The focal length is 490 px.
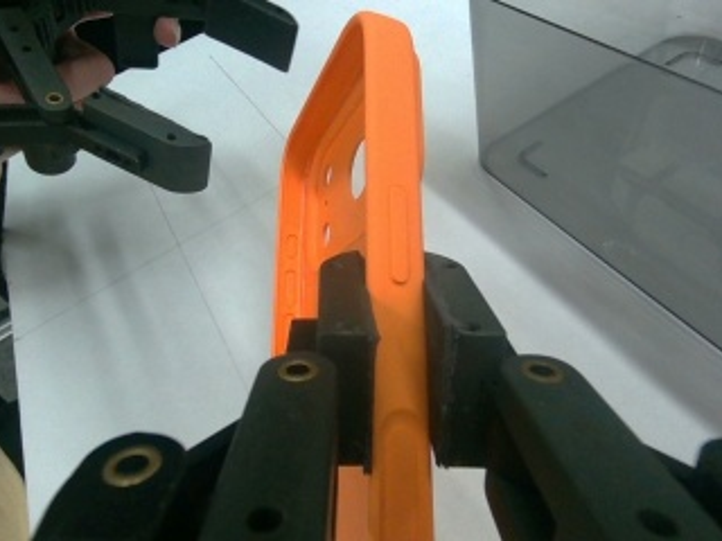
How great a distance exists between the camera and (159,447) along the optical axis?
57mm

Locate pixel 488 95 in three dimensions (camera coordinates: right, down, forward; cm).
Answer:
(5.8, -8.0, 22.6)

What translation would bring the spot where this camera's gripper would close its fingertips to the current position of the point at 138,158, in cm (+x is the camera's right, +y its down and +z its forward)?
(-7.4, -4.1, 3.9)

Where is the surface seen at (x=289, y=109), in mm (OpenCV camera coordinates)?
(-51, -115, 347)

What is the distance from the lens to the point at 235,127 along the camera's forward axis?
34.7 cm

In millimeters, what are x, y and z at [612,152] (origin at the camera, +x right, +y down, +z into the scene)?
(90, -43, 179)

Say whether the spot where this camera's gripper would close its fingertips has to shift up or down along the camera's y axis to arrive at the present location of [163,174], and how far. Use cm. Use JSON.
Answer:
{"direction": "up", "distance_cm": 3.8}

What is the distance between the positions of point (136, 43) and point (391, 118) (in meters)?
0.162

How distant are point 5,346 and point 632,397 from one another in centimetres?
130.7

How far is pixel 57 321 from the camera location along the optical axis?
10.72 inches

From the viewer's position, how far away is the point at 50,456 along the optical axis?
0.223 metres

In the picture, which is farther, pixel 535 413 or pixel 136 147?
pixel 136 147

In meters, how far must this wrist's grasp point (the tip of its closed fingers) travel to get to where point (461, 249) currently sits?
0.139

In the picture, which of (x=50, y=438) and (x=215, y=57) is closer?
(x=50, y=438)

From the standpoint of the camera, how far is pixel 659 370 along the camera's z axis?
19.0 cm

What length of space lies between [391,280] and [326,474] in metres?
0.047

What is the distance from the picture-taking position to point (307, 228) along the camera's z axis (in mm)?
214

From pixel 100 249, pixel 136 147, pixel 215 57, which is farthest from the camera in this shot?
pixel 215 57

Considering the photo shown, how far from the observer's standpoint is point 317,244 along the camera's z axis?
20.3 centimetres

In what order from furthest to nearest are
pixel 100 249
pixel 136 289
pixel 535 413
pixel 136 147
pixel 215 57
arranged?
1. pixel 215 57
2. pixel 100 249
3. pixel 136 289
4. pixel 136 147
5. pixel 535 413

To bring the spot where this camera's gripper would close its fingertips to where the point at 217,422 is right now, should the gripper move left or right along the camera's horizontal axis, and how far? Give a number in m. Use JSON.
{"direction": "left", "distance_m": 0.068}

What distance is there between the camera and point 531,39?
0.590ft

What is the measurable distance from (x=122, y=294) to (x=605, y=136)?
251 millimetres

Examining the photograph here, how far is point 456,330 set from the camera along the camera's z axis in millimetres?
74

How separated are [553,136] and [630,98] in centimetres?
4.5

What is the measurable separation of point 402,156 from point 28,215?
0.339 metres

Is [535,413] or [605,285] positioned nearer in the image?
[535,413]
